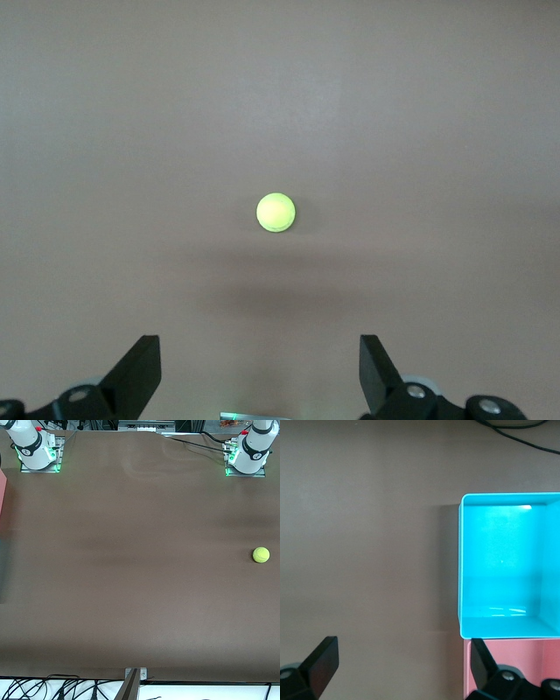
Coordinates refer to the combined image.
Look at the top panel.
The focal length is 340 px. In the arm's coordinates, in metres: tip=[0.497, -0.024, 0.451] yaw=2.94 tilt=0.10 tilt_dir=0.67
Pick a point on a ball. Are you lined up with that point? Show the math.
Ball: at (276, 212)
Where the gripper would land: (292, 210)
Gap right in the picture ≈ -0.027 m
Gap up in the picture ≈ -0.003 m
Picture right, in the arm's axes = (cos(yaw), sin(yaw)) = (cos(2.94), sin(2.94)) = (-0.980, 0.200)
Picture up, in the arm's axes = (-sin(yaw), cos(yaw)) = (-0.200, -0.980)
Move = gap right × picture right + gap up × picture up = -0.027 × (-0.980, 0.200) + (-0.003) × (-0.200, -0.980) = (0.027, -0.002) m
Target = tip + move = (0.497, -0.024) + (0.027, -0.002) = (0.524, -0.026) m
Distance to move = √(0.027² + (-0.002)²) = 0.027 m
Lined up (within 0.02 m)? 0.027 ≥ 0.02, so no
